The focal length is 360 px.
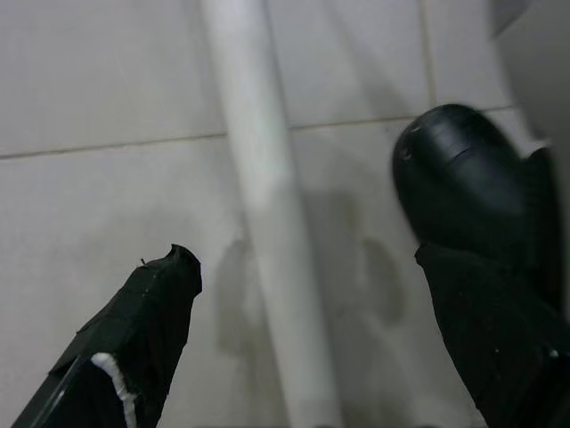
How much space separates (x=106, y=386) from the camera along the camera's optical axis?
0.060m

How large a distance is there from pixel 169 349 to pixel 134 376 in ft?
0.048

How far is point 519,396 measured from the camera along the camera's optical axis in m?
0.063

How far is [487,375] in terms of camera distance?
7.2 cm

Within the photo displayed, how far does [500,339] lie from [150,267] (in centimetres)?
7.4

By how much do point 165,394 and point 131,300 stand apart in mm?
22

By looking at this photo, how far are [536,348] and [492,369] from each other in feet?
0.042

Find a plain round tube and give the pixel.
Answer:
(268,232)

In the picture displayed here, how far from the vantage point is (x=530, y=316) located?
0.064 meters

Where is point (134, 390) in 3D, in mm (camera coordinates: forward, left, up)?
(65, 28, -32)

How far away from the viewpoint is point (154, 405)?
72 millimetres

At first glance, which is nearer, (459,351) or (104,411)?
(104,411)

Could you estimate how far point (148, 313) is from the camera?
7.1cm

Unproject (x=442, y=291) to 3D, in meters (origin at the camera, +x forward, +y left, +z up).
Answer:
(0.091, -0.039, -0.019)

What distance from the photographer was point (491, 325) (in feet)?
0.234

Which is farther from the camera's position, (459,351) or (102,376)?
(459,351)

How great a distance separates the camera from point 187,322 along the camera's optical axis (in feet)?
0.307
